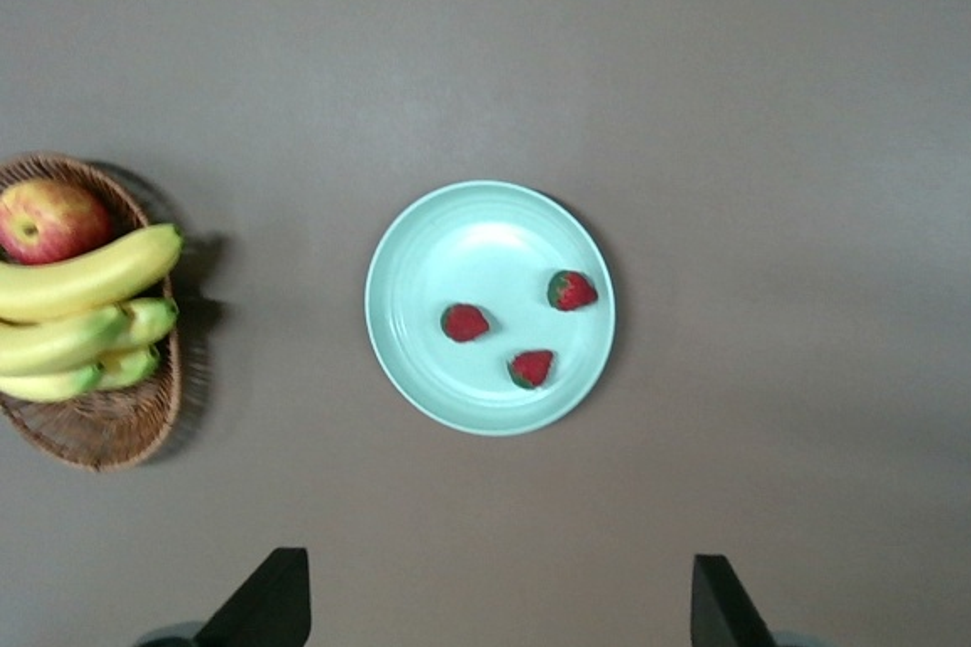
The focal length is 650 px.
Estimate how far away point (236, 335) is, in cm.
57.4
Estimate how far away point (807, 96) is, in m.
0.456
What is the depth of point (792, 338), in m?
0.495
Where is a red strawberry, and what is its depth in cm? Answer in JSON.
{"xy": [573, 291], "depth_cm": 48.5}
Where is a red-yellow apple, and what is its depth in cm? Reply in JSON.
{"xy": [54, 220], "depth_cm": 50.1}
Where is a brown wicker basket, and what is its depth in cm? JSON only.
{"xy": [103, 431], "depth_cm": 60.6}
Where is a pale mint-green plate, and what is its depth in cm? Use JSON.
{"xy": [482, 244], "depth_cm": 51.5}
